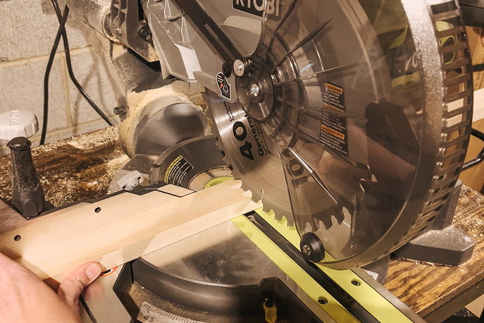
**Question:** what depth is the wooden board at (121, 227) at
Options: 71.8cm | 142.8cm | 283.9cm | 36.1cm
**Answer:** 71.8cm

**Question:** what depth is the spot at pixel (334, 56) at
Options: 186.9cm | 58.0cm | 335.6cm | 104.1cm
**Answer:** 58.0cm

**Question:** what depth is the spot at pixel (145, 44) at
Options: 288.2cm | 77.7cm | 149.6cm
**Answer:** 77.7cm

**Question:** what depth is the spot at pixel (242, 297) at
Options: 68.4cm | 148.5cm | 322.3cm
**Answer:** 68.4cm

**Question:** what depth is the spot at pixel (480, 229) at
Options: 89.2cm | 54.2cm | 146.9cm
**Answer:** 89.2cm

